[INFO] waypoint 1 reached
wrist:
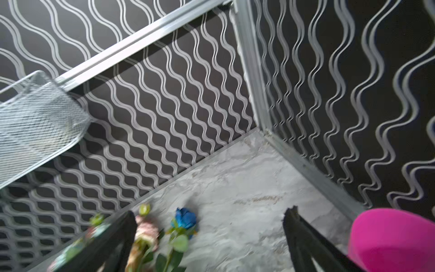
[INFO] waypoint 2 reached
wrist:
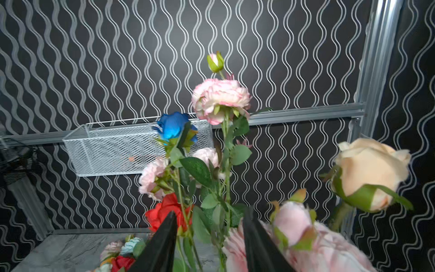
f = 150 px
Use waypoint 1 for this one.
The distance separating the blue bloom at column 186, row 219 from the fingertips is 33 centimetres.
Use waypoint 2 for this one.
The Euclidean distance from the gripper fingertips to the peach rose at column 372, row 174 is 14 centimetres.
